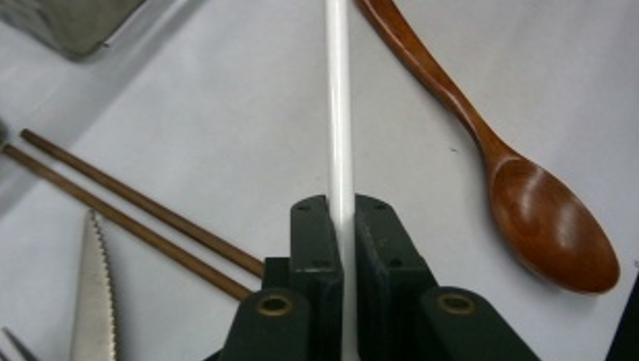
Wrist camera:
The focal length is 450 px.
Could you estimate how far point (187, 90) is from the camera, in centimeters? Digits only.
20.9

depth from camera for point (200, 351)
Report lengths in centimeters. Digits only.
16.8

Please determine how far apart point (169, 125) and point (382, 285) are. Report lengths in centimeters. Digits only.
15.4

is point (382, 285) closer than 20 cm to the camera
yes

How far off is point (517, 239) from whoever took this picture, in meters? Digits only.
0.189

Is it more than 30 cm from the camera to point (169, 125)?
no

